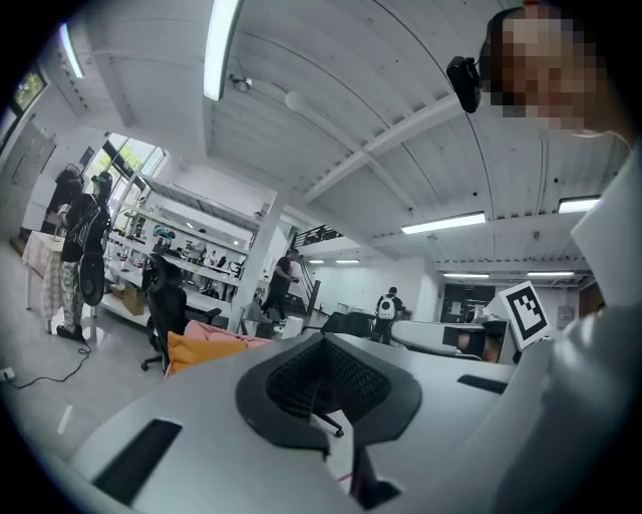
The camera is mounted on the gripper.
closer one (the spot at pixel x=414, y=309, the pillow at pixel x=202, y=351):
The pillow at pixel x=202, y=351
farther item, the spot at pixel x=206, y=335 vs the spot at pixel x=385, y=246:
The spot at pixel x=385, y=246
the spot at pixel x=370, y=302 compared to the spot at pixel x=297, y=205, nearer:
The spot at pixel x=297, y=205
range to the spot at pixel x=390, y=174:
1.76 meters
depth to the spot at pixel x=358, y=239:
3.50 meters
